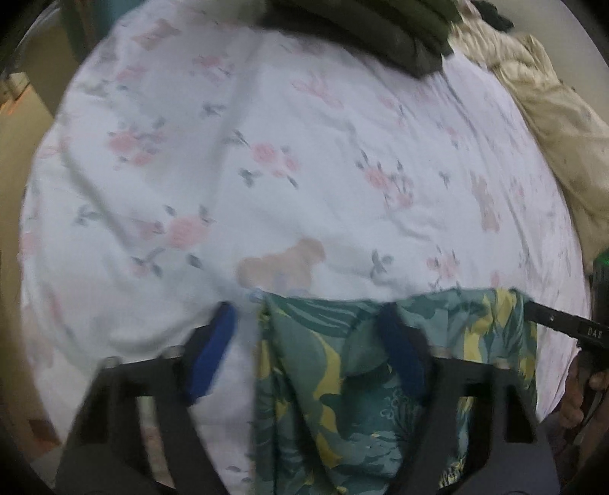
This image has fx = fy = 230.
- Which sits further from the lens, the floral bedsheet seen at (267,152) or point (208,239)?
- That's the floral bedsheet seen at (267,152).
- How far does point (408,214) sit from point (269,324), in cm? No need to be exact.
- The distance is about 13 centimeters.
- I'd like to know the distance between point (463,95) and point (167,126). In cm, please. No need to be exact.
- 43 centimeters or so.
